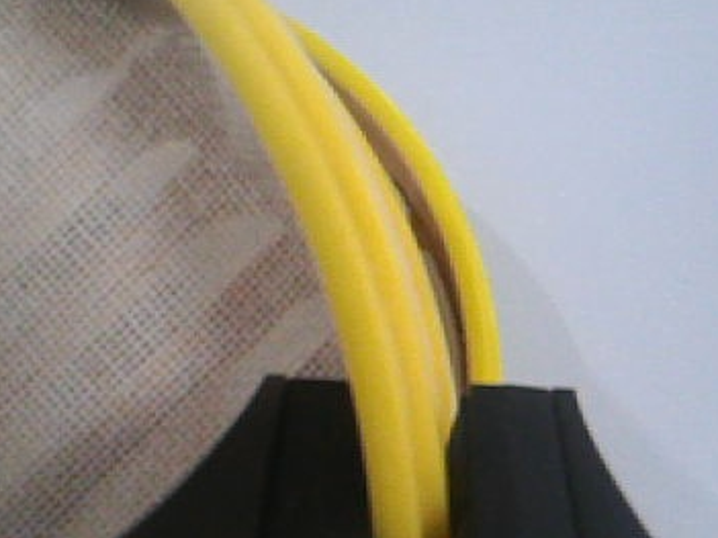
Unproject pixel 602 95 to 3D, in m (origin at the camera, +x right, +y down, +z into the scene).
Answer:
(0.074, -0.053, 0.301)

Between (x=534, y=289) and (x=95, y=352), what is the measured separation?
16.0cm

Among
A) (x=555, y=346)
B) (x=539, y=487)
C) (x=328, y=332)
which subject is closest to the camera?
(x=539, y=487)

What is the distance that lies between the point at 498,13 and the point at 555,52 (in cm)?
2.2

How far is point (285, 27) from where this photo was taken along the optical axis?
10.0cm

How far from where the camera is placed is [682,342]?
0.923 ft

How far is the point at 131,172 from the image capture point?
0.16 meters

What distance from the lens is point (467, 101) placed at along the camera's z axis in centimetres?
30.3

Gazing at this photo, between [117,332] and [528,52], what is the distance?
191mm

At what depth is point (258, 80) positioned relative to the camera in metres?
0.10

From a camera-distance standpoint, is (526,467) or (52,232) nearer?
(526,467)

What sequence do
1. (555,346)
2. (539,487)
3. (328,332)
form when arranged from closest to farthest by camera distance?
(539,487), (328,332), (555,346)

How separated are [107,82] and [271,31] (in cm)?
6.6

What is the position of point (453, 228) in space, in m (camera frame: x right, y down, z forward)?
(0.022, -0.009, 0.230)

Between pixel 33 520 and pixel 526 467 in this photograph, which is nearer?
pixel 526 467

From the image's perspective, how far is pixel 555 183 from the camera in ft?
0.97

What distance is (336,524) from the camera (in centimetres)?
8.9

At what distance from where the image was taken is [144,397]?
154 millimetres

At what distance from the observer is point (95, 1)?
0.15 m

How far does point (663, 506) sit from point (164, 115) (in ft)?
0.60

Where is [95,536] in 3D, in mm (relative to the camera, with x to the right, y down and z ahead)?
(-39, 40, 153)

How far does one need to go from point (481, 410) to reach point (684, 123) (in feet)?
0.71

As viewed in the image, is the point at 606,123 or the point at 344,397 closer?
the point at 344,397
